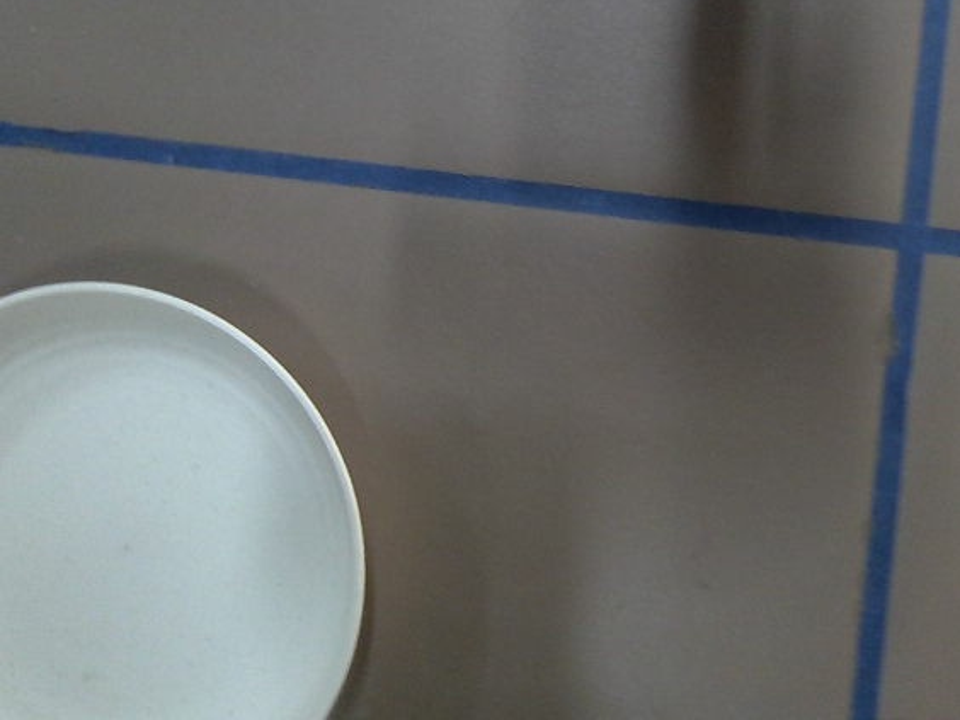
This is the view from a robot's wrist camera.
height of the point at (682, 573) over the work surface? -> 0 millimetres
